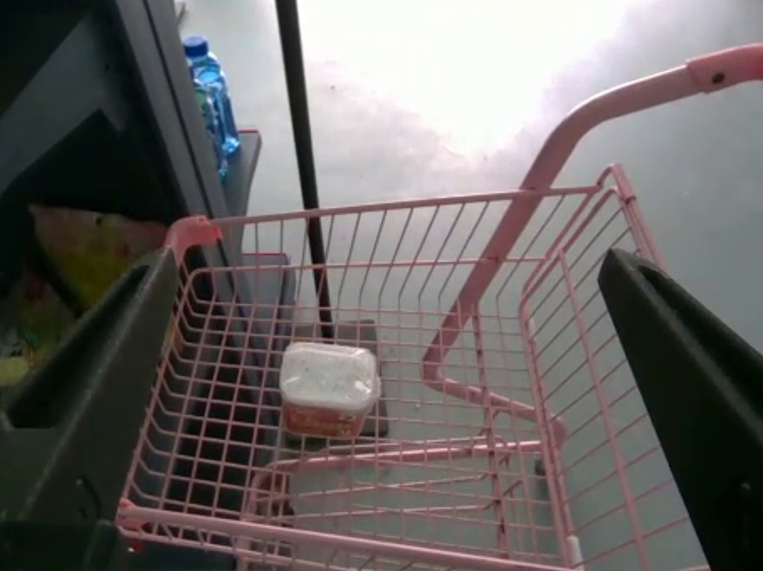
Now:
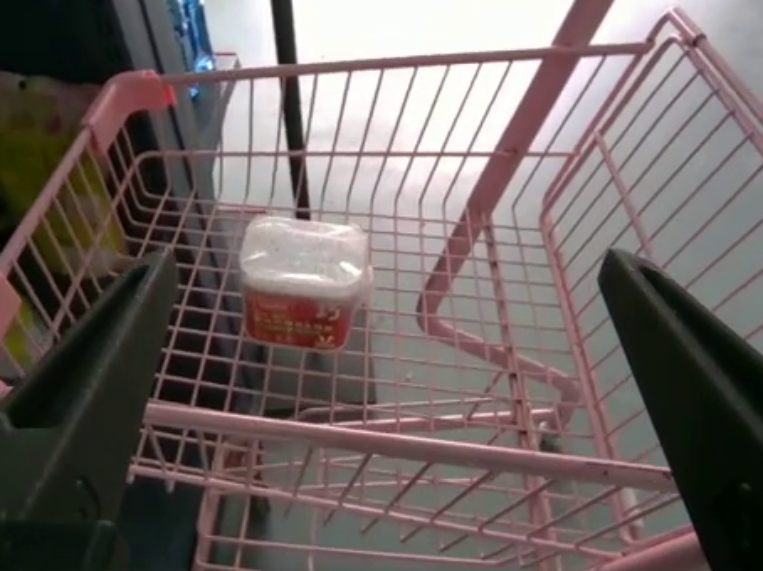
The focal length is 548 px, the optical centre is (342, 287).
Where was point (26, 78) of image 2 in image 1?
[101, 215]
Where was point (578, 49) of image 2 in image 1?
[541, 192]
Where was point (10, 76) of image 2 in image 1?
[89, 214]
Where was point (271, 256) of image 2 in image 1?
[303, 376]
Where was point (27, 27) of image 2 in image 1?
[105, 181]
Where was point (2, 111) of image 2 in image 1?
[83, 240]
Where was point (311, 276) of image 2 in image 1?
[334, 393]
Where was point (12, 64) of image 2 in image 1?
[91, 205]
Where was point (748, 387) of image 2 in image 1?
on the gripper
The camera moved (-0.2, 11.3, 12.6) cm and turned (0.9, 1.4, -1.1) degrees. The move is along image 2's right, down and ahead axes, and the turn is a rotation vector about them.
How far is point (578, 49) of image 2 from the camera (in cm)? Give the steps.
Match in image 1: (541, 192)
Lens distortion: small
Corrected for the turn = (541, 192) rotated by (-0.9, -1.4, 1.1) degrees = (527, 205)
Disparity in y = 205 − 49 = 156 px
Pixels from centre = 205 − 287 = -82 px
Depth = (focal length × move down − pixels from centre × move ahead) ÷ disparity = (548 × 11.3 − (-82) × 12.6) ÷ 156 = (6192.4 − (-1033.2)) ÷ 156 = 7225.6 ÷ 156 = 46.3 cm
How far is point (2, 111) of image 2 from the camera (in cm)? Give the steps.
Match in image 1: (83, 240)
Lens distortion: small
Corrected for the turn = (83, 240) rotated by (-0.9, -1.4, 1.1) degrees = (68, 243)
Disparity in y = 243 − 111 = 132 px
Pixels from centre = 243 − 287 = -44 px
Depth = (focal length × move down − pixels from centre × move ahead) ÷ disparity = (548 × 11.3 − (-44) × 12.6) ÷ 132 = (6192.4 − (-554.4)) ÷ 132 = 6746.8 ÷ 132 = 51.1 cm
